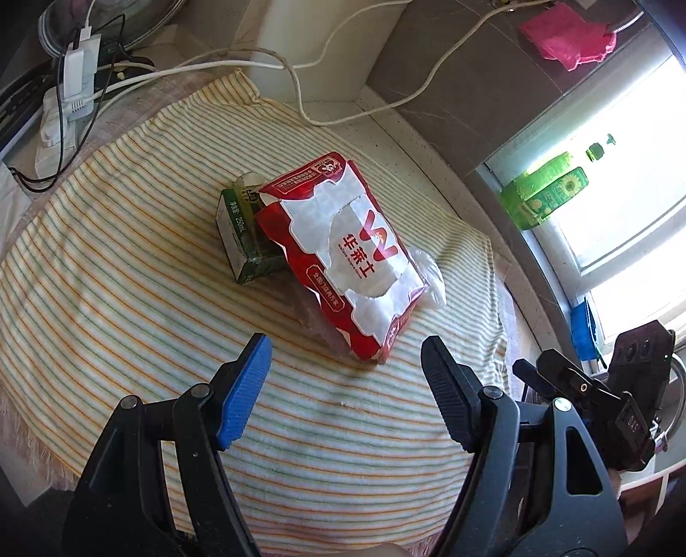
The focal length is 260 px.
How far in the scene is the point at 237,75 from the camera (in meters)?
0.250

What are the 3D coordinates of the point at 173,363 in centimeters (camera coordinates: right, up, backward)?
(-11.5, -6.1, -14.3)

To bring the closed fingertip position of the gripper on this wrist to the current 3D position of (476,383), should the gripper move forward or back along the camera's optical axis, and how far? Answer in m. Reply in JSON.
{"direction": "back", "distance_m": 0.054}

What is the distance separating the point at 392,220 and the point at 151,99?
35.7 cm

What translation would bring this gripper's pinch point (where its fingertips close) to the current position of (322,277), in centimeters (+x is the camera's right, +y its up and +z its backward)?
(-1.5, 3.1, -4.6)

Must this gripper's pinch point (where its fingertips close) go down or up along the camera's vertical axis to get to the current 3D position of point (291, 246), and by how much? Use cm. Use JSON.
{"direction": "up", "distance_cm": 5.1}

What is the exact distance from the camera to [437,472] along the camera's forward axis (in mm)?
185

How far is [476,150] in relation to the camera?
1.326 ft

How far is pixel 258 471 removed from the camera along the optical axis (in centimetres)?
13.4

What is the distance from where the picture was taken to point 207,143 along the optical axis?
23.2cm

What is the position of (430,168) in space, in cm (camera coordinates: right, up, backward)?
(16.5, 19.8, -46.4)

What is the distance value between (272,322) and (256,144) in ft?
0.671

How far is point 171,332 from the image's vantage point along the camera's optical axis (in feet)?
0.495

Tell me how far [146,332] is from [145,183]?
134 millimetres

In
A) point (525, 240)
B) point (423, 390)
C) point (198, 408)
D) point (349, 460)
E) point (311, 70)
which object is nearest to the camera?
point (198, 408)

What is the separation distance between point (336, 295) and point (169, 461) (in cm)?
16.8

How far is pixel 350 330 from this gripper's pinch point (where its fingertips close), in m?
0.057

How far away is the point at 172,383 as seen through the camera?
0.136 metres

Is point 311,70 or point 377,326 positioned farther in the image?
point 311,70

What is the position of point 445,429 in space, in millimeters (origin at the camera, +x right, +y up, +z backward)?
(98, -155, -212)

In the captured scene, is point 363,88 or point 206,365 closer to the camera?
point 206,365

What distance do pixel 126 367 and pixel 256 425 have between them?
98 mm

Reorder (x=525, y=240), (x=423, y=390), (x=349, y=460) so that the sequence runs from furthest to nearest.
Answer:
(x=525, y=240) > (x=423, y=390) > (x=349, y=460)

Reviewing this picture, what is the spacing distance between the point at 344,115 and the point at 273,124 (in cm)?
18.6

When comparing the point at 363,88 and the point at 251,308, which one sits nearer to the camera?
the point at 251,308

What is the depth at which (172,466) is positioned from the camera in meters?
0.108

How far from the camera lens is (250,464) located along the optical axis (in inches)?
5.30
